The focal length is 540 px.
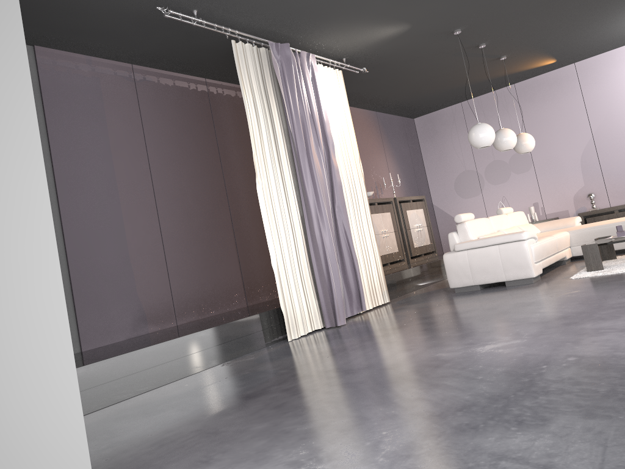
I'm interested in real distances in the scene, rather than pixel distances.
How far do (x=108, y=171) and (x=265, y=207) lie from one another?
5.01ft

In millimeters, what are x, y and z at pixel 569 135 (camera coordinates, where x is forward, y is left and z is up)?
(9062, -4312, 1215)

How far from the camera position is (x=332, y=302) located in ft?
17.0

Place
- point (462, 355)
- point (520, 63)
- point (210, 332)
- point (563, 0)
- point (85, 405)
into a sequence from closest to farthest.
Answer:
point (462, 355)
point (85, 405)
point (210, 332)
point (563, 0)
point (520, 63)

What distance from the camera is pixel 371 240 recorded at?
628 centimetres

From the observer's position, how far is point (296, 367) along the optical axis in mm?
3577

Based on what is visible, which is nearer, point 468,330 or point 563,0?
point 468,330

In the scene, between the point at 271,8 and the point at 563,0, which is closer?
the point at 271,8

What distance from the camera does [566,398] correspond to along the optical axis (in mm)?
1996

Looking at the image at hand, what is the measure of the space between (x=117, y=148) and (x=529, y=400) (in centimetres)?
436

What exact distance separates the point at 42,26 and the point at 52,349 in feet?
11.6

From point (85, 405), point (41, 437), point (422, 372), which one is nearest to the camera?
point (41, 437)

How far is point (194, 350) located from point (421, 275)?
4.03 meters

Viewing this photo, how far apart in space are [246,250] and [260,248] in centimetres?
24

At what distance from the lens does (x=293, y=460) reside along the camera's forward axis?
1918 mm

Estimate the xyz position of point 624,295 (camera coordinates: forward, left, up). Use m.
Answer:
(3.83, -2.21, -0.62)

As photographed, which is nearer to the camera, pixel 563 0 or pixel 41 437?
pixel 41 437

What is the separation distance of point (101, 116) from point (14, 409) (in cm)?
359

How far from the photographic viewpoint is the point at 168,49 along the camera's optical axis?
212 inches

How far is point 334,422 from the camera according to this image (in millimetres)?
2254

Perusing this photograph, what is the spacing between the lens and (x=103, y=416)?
3268mm

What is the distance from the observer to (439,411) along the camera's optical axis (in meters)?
2.13

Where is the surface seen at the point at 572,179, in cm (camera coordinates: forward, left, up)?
(907, -436, 47)
